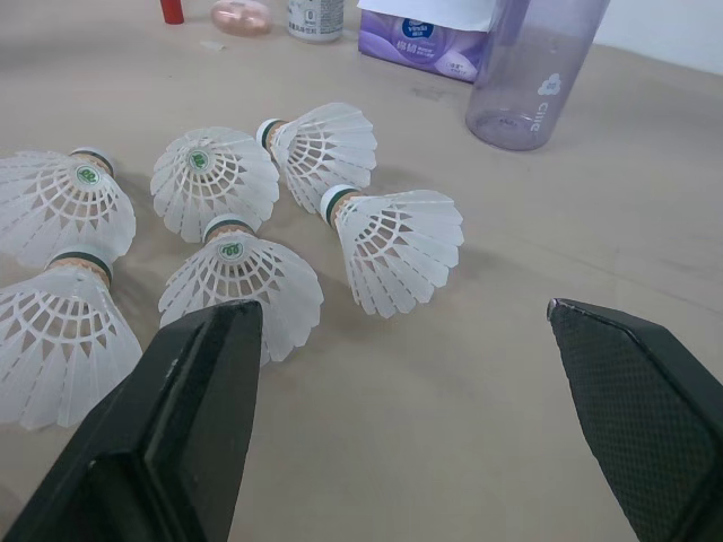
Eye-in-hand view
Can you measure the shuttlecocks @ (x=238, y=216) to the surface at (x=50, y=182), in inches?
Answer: Approx. 3.6in
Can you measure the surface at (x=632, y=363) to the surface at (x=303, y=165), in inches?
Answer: Approx. 8.7in
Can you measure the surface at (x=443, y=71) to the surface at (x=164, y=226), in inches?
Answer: Approx. 12.0in
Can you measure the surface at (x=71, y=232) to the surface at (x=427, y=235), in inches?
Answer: Approx. 6.8in
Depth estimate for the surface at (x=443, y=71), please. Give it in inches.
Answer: Approx. 16.6in
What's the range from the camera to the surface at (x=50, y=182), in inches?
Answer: Approx. 8.4in
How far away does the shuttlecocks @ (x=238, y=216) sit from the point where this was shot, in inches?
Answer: Approx. 9.5in
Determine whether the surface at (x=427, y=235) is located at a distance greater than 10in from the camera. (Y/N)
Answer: N
